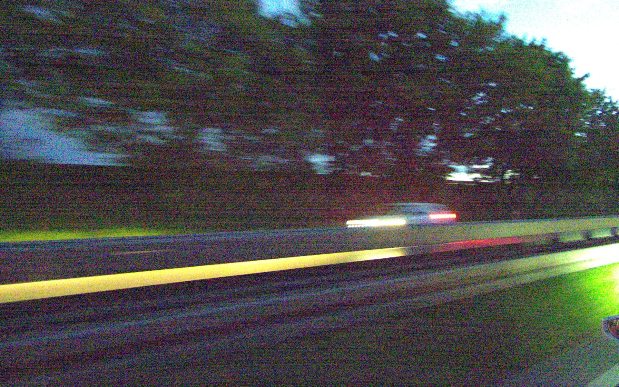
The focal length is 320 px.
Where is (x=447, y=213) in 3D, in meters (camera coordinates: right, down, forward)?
(5.70, 0.71, 13.31)

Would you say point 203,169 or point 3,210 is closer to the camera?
point 3,210

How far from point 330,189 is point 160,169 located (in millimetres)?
10107

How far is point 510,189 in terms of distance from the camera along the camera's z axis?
1216 inches

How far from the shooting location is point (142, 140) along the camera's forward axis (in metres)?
15.2

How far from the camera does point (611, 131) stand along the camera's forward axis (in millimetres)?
36903

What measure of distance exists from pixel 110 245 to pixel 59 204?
3.39 meters

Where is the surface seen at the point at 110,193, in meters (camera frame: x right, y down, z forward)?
(-9.50, -0.11, 14.95)

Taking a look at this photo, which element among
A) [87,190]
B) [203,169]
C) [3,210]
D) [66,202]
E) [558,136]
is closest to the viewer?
[3,210]

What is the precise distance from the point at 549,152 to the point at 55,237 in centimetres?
3710

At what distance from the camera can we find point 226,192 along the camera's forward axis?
650 inches

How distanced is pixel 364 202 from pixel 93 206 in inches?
591

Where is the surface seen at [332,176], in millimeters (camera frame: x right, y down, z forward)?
(1315, -1159, 19867)

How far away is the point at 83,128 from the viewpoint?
547 inches

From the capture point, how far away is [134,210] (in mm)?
14437

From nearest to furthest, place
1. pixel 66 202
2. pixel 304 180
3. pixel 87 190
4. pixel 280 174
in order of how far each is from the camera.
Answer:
pixel 66 202, pixel 87 190, pixel 280 174, pixel 304 180

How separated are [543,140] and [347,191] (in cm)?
1696

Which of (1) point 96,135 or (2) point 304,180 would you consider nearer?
(1) point 96,135

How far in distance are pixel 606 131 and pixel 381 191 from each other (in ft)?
112

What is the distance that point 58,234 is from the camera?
39.3ft

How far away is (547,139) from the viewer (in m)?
30.8

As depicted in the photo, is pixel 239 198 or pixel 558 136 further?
pixel 558 136

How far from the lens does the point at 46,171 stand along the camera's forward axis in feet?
50.1
